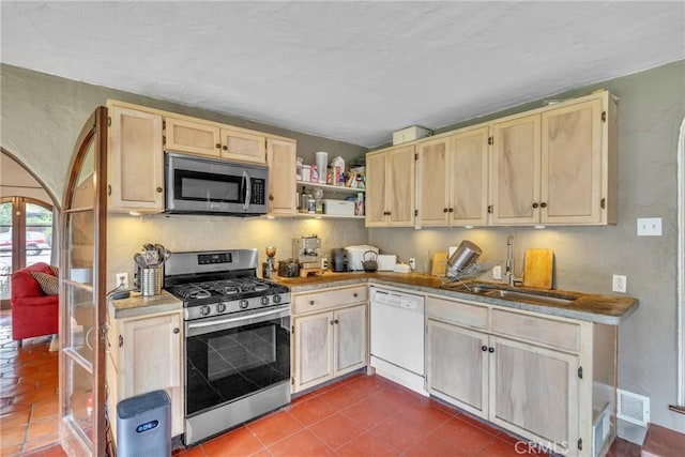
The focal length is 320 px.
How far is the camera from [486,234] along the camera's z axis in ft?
9.25

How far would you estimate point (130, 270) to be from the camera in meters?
2.37

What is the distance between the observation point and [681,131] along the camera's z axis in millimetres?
1931

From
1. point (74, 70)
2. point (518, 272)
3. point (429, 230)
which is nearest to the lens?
point (74, 70)

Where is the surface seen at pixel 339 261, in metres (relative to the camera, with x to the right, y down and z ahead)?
(-0.03, 0.35, 3.39)

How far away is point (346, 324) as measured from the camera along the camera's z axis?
2879 millimetres

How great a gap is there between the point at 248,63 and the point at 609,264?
273cm

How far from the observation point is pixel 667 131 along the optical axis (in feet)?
6.47

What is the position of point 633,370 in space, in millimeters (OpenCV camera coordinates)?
(1888, 925, 2074)

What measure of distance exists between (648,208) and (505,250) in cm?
93

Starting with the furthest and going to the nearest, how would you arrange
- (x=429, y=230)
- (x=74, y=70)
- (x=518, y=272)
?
1. (x=429, y=230)
2. (x=518, y=272)
3. (x=74, y=70)

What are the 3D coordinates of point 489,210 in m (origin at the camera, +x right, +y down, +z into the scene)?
(1.16, -0.14, 2.52)

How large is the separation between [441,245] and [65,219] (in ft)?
9.78

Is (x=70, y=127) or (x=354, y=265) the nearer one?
(x=70, y=127)

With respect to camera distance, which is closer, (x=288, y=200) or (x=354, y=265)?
(x=288, y=200)

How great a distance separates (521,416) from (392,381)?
112 centimetres

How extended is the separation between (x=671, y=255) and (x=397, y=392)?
6.96 ft

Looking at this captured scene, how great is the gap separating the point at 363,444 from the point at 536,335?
1.30m

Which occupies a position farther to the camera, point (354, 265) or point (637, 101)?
point (354, 265)

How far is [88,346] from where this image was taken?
184 centimetres

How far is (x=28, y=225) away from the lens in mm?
5695

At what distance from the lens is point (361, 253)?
3473 millimetres

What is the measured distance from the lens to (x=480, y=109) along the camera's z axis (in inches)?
107
